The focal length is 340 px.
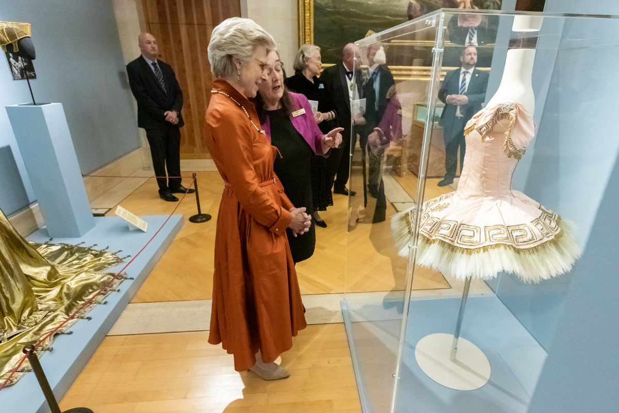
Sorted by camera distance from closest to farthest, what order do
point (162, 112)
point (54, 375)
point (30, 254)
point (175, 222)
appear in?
point (54, 375)
point (30, 254)
point (175, 222)
point (162, 112)

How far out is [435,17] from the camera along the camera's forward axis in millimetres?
875

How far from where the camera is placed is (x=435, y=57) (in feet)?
2.96

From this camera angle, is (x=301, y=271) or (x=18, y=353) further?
(x=301, y=271)

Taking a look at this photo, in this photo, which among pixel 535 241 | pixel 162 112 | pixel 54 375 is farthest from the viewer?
pixel 162 112

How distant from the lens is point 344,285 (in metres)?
2.67

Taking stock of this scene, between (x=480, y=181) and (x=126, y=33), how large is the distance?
5.52 metres

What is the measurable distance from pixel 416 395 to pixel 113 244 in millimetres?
2699

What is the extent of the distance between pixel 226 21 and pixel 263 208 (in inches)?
28.1

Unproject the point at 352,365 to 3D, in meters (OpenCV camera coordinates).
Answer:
(0.25, 0.92, 1.98)

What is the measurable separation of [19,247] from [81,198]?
0.95 metres

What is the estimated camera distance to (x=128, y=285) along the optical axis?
8.31 ft

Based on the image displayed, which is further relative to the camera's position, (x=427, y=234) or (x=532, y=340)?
(x=532, y=340)

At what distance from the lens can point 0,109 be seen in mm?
3021

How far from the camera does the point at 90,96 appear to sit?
4406mm

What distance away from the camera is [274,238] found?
1578 mm

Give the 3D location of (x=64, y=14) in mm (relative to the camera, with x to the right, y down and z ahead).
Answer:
(-2817, -2212, 3932)

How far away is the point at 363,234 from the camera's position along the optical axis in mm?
1814

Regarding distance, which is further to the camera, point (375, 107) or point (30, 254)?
point (30, 254)

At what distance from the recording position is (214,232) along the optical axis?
3467mm

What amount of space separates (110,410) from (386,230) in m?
1.64

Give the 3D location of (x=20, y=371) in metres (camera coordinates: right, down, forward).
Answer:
(-1.50, 0.86, 1.77)

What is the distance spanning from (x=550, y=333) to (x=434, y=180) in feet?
2.88
